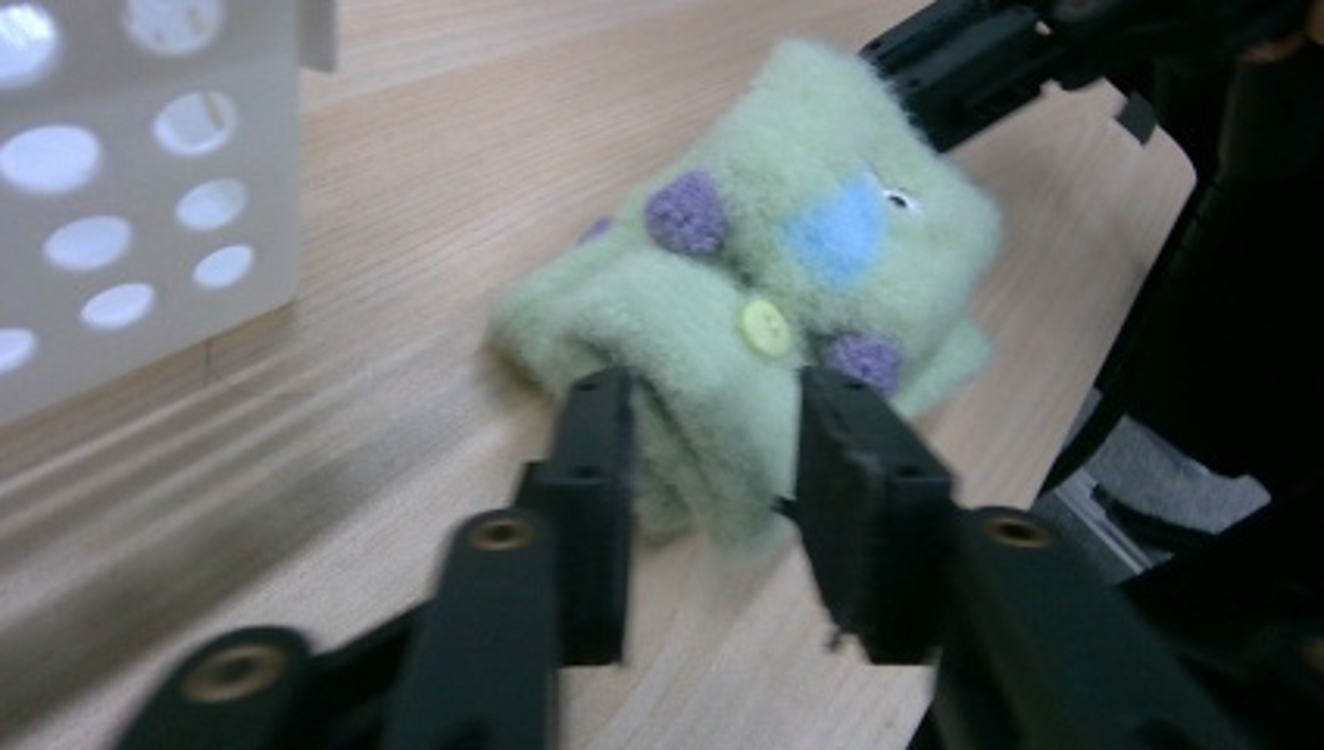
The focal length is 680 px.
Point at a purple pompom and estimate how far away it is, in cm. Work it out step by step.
Position in the image: (688, 217)
Edges: (686, 173), (686, 254)
Span in pixels = 254 - 173 = 81 px
Physical span ≈ 1.6 cm
Distance from the camera = focal length · physical span / span in pixels = 680 · 1.6 / 81 = 13.4 cm
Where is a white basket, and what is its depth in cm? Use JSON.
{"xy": [148, 85], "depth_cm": 7.4}
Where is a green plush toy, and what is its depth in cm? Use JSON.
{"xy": [797, 254], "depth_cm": 13.3}
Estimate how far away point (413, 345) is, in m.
0.138
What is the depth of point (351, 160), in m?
0.153
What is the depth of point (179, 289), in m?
0.104
